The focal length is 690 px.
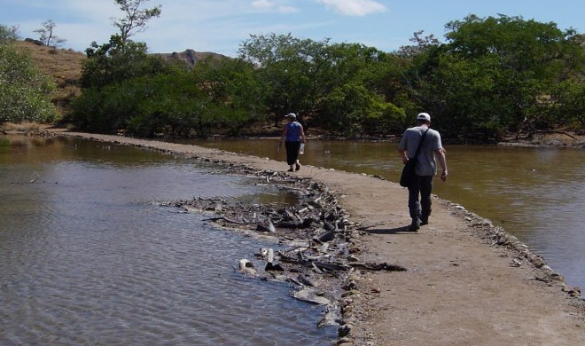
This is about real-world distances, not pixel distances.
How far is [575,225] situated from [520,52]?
108ft

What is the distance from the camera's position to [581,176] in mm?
21130

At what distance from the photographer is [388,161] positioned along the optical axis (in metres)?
26.8

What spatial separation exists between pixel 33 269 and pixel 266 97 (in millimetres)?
38558

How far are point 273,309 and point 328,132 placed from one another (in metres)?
40.6

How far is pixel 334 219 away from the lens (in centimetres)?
1252

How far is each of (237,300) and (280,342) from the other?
4.90 ft

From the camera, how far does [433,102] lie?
41.4m

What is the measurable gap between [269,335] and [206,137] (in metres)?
39.8

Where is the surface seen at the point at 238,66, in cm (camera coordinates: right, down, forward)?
(-404, -801, 5204)

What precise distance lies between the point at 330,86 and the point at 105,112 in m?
15.7

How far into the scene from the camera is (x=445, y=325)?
6351mm

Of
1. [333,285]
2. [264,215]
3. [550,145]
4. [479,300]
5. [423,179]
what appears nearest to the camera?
[479,300]

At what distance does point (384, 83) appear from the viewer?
52352 mm

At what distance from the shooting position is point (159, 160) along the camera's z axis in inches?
1060

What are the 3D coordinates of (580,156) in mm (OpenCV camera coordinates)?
(12659, -721, 29536)

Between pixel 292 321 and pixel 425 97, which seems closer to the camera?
pixel 292 321

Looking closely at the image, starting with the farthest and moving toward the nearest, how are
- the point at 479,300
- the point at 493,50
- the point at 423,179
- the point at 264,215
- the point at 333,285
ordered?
the point at 493,50 → the point at 264,215 → the point at 423,179 → the point at 333,285 → the point at 479,300

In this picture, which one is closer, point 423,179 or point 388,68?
point 423,179

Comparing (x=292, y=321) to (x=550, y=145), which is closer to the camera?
(x=292, y=321)

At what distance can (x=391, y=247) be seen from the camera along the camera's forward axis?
31.5ft

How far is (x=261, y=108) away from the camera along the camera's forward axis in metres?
46.8

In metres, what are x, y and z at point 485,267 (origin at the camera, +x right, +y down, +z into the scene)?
(2.41, 1.18, 8.48)
